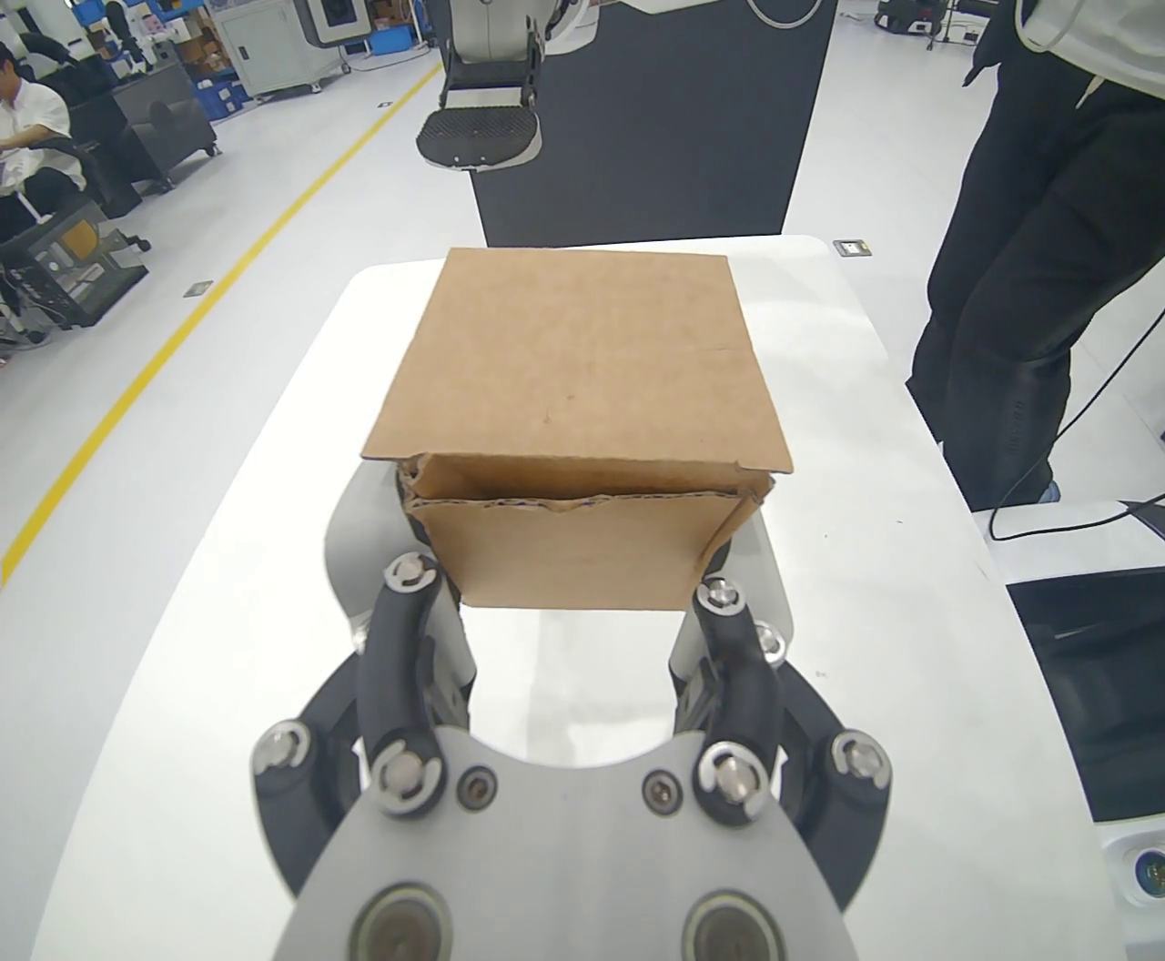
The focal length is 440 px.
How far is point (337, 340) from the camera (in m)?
0.485
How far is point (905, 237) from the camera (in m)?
1.698
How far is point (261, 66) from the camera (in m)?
4.143
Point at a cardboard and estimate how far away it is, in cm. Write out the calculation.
Pixel: (580, 425)
Edges: (373, 426), (781, 432)
Size in the image = √((781 − 373)² + (432 − 426)²) = 408 px
True size ≈ 8.1 cm
Depth = focal length × true size / size in the image = 440 × 8.1 / 408 = 8.7 cm
